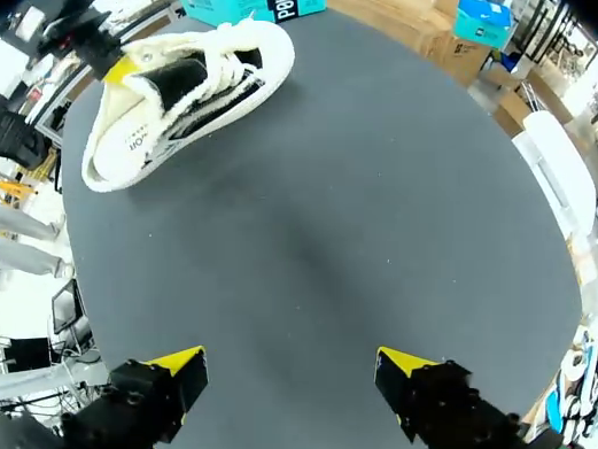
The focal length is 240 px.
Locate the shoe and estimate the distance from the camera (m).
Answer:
(180, 93), 0.165 m

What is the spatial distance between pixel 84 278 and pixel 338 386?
0.364m

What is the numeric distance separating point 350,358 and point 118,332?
276mm

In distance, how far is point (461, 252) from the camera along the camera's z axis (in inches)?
8.86

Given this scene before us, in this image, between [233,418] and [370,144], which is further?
[370,144]

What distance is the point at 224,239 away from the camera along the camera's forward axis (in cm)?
24.1

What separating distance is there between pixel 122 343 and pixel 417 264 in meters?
0.356

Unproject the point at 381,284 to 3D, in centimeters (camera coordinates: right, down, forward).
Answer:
(8.1, 5.6, 22.0)

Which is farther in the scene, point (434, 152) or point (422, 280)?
point (434, 152)

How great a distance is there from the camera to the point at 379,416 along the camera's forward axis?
180 mm

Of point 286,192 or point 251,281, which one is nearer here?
point 251,281

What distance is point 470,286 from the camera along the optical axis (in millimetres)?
214

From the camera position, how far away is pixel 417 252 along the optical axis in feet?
0.747

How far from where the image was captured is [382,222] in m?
0.238

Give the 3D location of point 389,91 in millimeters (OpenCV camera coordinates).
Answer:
(131, -196, 294)

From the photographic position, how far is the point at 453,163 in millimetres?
257

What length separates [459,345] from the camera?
19.6 cm

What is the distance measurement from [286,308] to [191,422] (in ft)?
0.591
